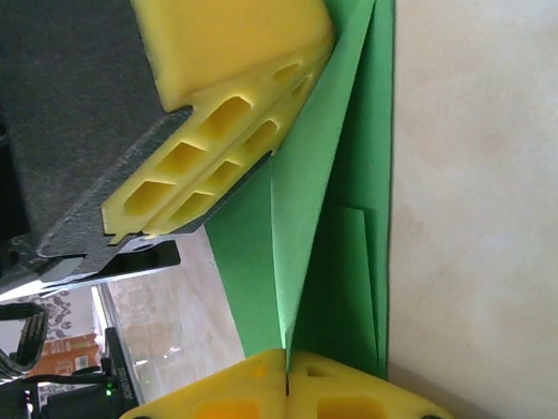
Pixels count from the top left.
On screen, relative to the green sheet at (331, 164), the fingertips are lower.
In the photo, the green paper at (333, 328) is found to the right of the gripper.
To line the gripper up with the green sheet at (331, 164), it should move 0.9 cm right and 4.4 cm up.
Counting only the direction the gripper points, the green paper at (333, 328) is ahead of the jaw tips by 0.6 cm.
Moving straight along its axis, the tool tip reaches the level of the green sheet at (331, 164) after 1.3 cm.
